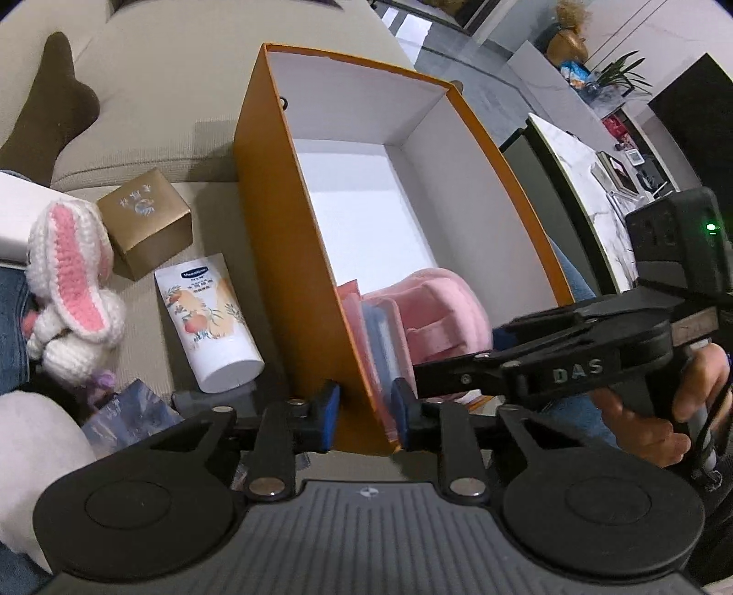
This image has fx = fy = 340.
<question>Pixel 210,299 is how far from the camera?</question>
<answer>20.4cm.</answer>
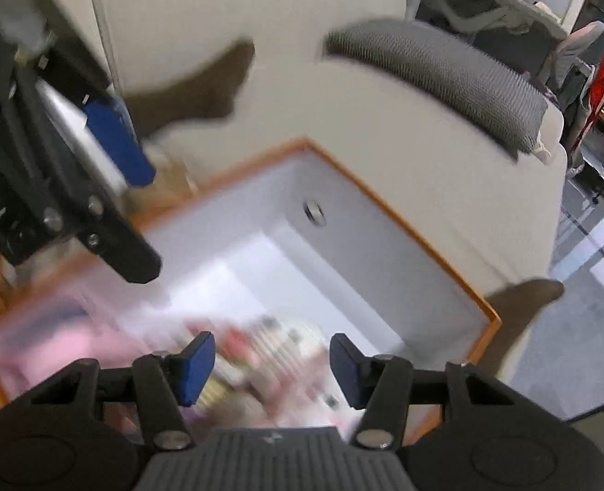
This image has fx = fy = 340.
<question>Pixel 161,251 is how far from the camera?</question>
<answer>25.0cm.</answer>
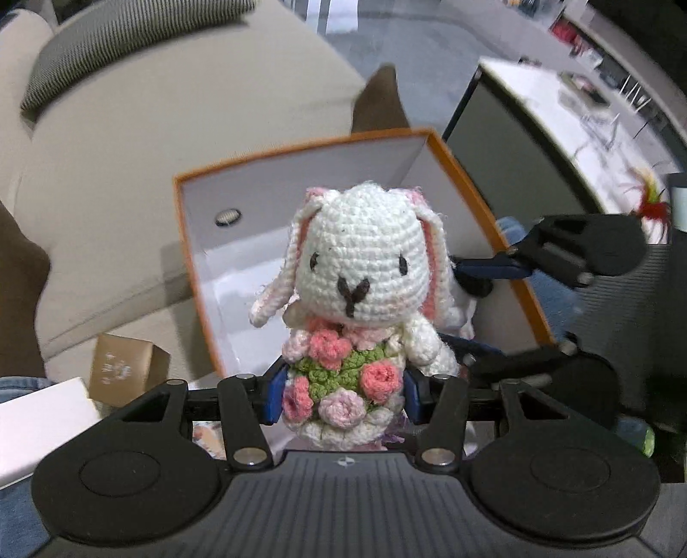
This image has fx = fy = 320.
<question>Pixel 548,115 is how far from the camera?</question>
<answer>49.3cm.</answer>
